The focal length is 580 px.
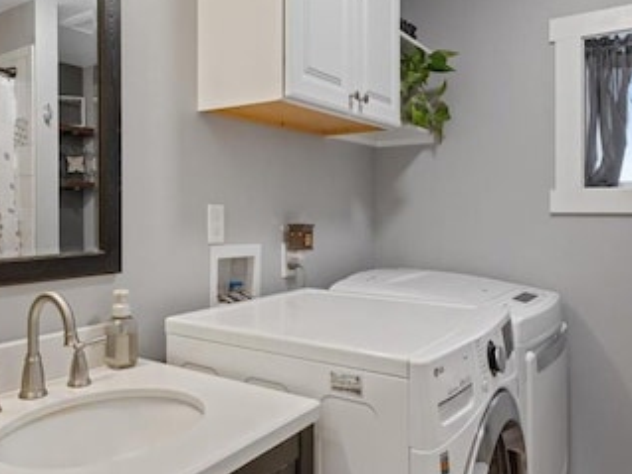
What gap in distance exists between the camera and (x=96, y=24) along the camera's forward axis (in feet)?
4.61

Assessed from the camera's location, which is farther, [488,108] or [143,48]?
[488,108]

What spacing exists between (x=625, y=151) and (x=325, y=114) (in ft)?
4.16

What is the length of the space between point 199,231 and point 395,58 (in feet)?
3.22

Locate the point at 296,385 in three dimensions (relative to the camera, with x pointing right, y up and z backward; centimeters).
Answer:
(-5, -33, -129)

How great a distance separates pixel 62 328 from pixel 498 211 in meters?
1.84

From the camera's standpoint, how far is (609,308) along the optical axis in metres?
2.33

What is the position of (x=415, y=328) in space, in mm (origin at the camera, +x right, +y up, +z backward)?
(235, -223, -1463)

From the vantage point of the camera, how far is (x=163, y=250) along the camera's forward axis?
5.36ft

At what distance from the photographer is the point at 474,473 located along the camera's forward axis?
1.34m

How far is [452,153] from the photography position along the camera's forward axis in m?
2.62

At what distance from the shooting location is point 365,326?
1482mm

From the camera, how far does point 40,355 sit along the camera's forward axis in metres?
1.22

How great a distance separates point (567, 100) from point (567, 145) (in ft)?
0.58

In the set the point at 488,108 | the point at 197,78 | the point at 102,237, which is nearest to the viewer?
the point at 102,237

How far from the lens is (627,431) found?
2.31 metres

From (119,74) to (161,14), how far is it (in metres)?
0.27

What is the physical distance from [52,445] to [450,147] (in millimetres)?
2040

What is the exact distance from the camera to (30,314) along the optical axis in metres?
1.17

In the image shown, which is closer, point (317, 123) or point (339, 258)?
point (317, 123)

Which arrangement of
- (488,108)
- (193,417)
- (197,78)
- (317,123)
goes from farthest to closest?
1. (488,108)
2. (317,123)
3. (197,78)
4. (193,417)

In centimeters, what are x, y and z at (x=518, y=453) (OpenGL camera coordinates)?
(54, -59, -167)

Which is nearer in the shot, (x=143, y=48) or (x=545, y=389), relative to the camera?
(x=143, y=48)
